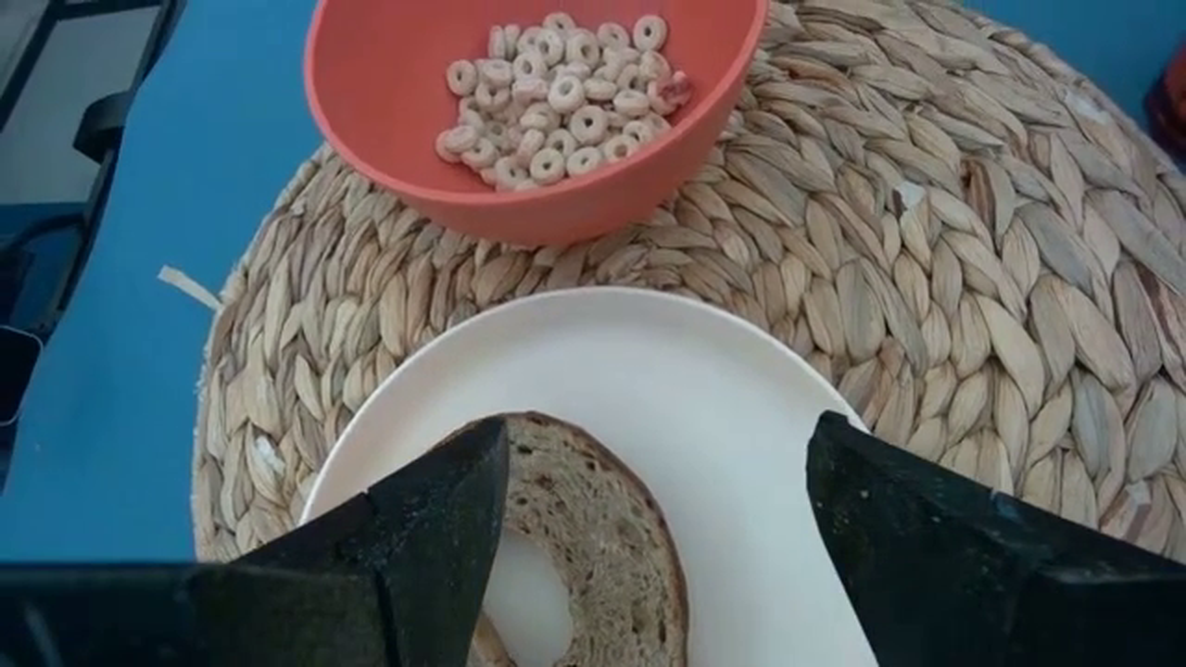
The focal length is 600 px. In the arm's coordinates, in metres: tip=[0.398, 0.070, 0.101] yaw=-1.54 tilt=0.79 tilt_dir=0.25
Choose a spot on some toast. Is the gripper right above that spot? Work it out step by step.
Toast: at (582, 508)
Going straight down, the gripper lands at: (690, 500)
Gap right in the image ≈ -0.030 m
Gap up in the image ≈ -0.003 m
Image right, in the arm's axes = (cos(yaw), sin(yaw)) = (cos(-1.54), sin(-1.54)) = (0.031, -1.000)
Image up, in the arm's axes = (-sin(yaw), cos(yaw)) = (1.000, 0.031)
Move = gap right × image right + gap up × image up = -0.030 × (0.031, -1.000) + (-0.003) × (1.000, 0.031) = (-0.004, 0.030) m
New position = tip + move = (0.398, 0.070) + (-0.004, 0.030) = (0.394, 0.100) m
Distance to move = √((-0.004)² + 0.030²) = 0.030 m
Lined up (within 0.02 m)? 0.030 ≥ 0.02, so no
